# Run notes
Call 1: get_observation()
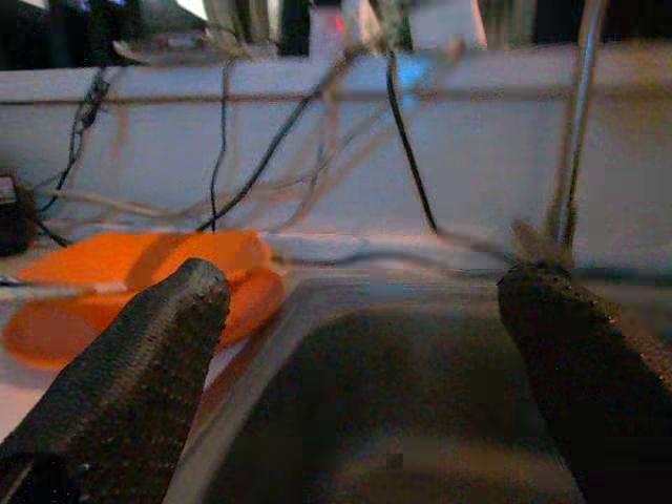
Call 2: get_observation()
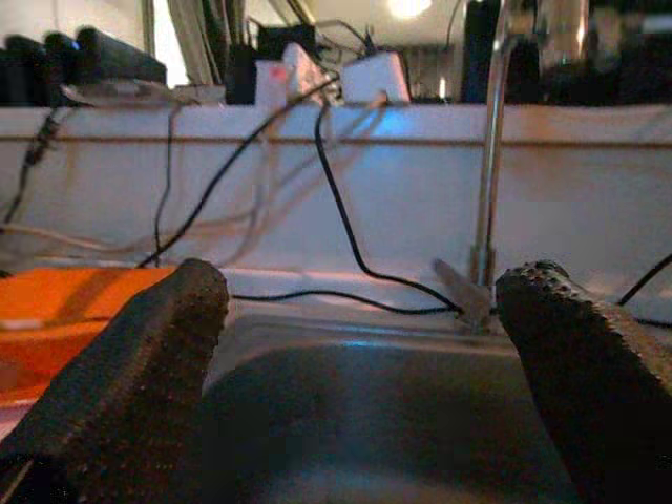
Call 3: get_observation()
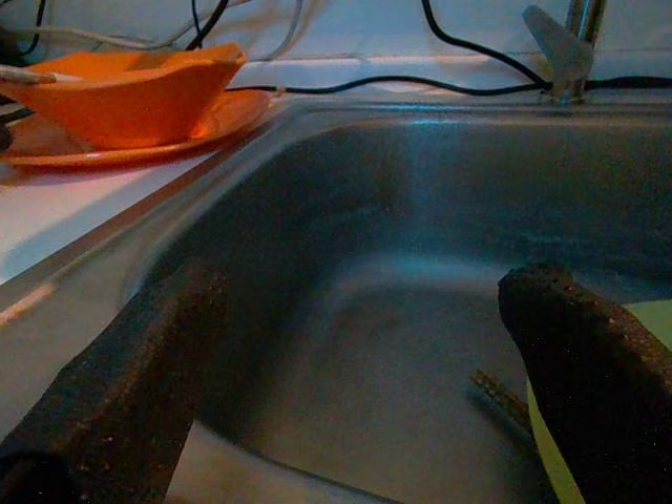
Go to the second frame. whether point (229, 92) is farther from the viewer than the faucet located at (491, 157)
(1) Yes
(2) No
(1)
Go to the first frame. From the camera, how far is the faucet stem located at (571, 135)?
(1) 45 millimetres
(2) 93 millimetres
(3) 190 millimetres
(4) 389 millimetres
(4)
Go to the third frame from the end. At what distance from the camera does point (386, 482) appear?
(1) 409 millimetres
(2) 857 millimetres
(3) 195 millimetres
(1)
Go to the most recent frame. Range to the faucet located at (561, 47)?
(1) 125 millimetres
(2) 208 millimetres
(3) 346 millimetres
(3)
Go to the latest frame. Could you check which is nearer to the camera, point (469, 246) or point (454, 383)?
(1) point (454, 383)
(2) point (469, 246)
(1)
